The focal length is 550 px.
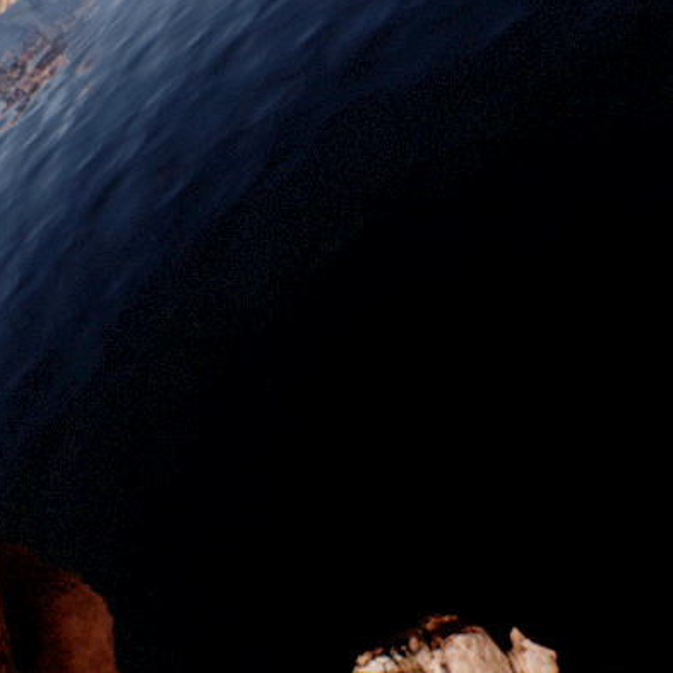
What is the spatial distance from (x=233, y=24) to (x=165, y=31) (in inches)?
597

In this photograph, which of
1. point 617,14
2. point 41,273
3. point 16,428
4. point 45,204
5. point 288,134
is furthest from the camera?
point 45,204

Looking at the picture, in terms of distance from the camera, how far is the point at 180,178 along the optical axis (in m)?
47.6

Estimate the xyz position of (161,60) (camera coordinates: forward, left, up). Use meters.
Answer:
(64.31, 22.04, 34.66)

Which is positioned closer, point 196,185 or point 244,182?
point 244,182

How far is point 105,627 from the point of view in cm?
2764

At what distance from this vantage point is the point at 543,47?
119 ft

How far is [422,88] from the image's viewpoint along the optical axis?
129 ft

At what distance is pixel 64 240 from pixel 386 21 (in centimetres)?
3613

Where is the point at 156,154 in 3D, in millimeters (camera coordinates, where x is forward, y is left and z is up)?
(51946, 18189, 18334)

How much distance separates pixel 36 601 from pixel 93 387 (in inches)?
541

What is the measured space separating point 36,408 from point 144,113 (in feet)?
119

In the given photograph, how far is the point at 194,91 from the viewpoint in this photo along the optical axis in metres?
55.7

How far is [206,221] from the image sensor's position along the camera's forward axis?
1666 inches

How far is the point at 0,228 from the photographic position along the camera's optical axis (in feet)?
196

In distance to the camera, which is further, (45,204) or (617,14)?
(45,204)

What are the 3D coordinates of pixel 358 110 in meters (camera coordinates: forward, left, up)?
(41.31, -1.42, 17.36)

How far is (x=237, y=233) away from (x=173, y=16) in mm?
50157

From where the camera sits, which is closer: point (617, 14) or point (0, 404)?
point (617, 14)

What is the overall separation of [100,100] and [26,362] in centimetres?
4124

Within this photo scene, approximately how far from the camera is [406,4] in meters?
46.1

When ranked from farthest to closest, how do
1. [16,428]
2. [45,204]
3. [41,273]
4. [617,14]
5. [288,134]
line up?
[45,204]
[41,273]
[288,134]
[16,428]
[617,14]

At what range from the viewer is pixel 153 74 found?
2491 inches
